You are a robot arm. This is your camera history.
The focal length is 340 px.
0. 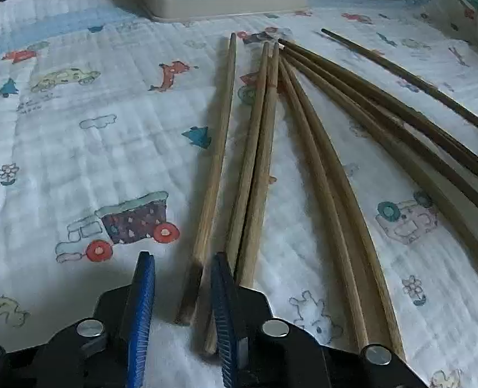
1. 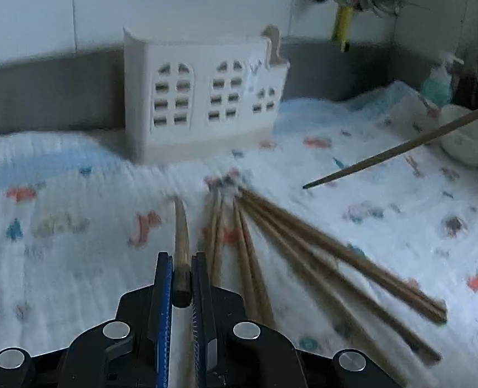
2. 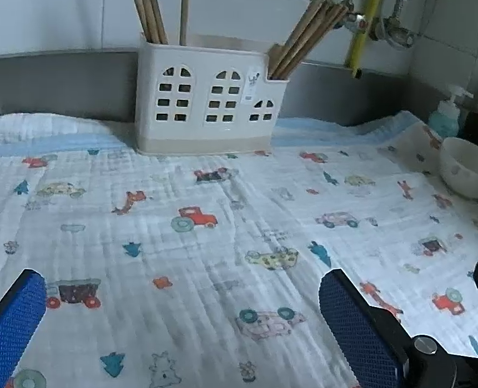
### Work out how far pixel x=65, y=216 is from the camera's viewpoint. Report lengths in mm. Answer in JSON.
{"answer_mm": 289}

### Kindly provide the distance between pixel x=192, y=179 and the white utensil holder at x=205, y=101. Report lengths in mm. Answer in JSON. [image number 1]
{"answer_mm": 83}

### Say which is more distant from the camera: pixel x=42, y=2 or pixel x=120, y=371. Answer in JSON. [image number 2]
{"answer": "pixel x=42, y=2"}

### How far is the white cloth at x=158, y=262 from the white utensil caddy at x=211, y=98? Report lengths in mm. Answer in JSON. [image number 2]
{"answer_mm": 213}

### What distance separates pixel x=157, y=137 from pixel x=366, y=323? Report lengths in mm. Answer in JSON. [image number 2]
{"answer_mm": 363}

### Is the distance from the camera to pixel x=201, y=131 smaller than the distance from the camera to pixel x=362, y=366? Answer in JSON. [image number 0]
{"answer": false}

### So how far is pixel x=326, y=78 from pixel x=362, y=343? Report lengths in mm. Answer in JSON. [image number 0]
{"answer_mm": 190}

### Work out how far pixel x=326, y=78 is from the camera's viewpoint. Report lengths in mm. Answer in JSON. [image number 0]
{"answer_mm": 244}

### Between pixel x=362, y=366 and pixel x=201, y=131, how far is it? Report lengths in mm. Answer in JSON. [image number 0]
{"answer_mm": 152}

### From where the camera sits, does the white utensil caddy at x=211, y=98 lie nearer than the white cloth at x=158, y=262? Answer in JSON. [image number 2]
{"answer": false}

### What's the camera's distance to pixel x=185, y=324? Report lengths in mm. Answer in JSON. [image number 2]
{"answer_mm": 230}

